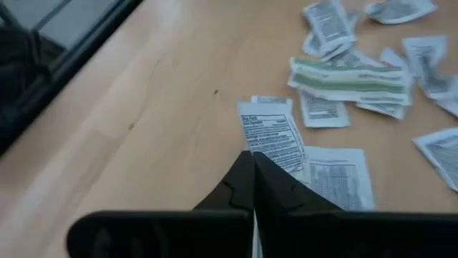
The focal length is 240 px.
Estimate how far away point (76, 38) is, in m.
0.243
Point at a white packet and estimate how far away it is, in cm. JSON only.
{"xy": [395, 11], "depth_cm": 21.9}
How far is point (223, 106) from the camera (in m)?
0.190
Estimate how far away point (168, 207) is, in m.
0.156
